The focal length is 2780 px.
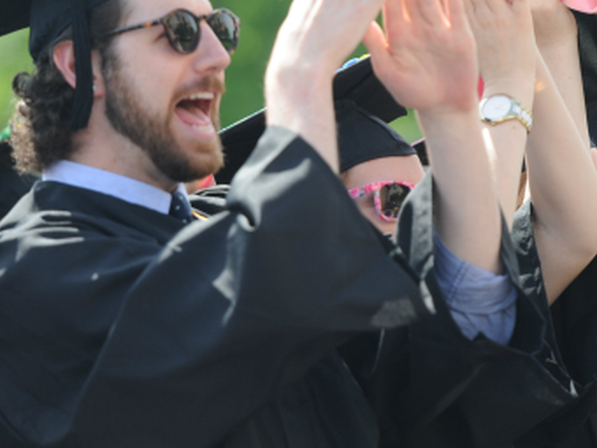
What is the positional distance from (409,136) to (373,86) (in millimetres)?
24809

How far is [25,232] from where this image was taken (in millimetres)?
5255

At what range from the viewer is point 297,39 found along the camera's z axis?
4.81 meters

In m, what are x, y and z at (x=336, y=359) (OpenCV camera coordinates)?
(0.07, 0.27, 5.52)

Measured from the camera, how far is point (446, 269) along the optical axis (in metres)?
5.13

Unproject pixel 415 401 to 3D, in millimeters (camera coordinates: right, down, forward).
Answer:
(221, 336, 5282)

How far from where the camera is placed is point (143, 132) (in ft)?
18.4

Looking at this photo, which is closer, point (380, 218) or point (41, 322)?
point (41, 322)

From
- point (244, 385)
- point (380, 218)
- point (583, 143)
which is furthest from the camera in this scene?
point (380, 218)

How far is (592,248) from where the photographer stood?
572 centimetres

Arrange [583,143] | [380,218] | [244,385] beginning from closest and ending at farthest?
[244,385] < [583,143] < [380,218]

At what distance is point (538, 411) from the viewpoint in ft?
17.3

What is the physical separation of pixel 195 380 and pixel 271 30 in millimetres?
31141

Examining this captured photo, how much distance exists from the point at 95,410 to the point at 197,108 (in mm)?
1179

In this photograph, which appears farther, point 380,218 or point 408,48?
point 380,218

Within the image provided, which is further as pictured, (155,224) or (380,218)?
(380,218)

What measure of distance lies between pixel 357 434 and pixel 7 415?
657 millimetres

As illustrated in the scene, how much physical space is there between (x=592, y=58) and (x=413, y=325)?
1441 mm

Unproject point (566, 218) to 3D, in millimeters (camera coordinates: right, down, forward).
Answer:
(551, -11, 5719)

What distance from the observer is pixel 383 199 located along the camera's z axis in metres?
7.23

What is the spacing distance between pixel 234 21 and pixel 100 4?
30 centimetres

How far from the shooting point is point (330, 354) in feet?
18.1

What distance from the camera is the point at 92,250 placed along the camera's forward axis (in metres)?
5.10
